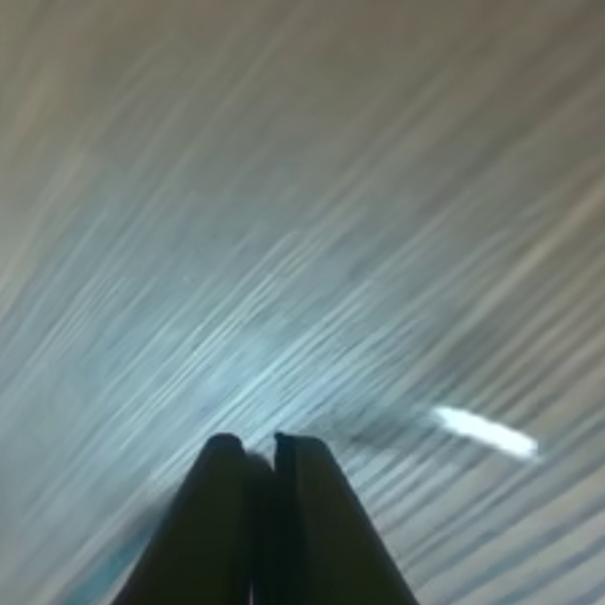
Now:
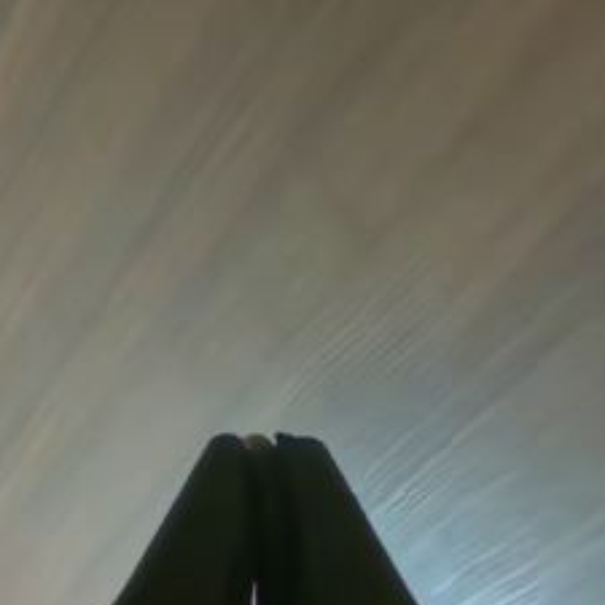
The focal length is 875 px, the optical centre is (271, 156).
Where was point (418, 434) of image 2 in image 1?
[216, 70]
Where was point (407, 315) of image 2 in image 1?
out of view
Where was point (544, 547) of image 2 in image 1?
[368, 151]
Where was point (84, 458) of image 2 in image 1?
out of view
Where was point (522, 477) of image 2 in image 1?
[338, 83]
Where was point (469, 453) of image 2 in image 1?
[276, 74]
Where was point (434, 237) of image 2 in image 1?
out of view
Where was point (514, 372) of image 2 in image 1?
out of view
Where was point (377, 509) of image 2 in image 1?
[180, 166]
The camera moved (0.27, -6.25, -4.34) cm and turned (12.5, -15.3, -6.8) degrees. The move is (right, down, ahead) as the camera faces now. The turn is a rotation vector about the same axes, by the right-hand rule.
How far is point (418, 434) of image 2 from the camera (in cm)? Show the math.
In image 1: (216, 70)
Lens distortion: small
With the camera's turn undone = (216, 70) rotated by (-12.5, 15.3, 6.8) degrees = (452, 271)
Parallax in y = 271 - 434 = -163 px
Pixels from centre = 271 - 156 = 115 px
Depth = (focal length × move down - pixels from centre × move ahead) / parallax = (875 × (-6.25) - 115 × (-4.34)) / (-163) = (-5468.75 - (-499.1)) / (-163) = -4969.65 / (-163) = 30.5 cm
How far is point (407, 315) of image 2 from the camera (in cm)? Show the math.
In image 1: out of view, so can't triangulate
Depth by eye ≈ 31.2 cm
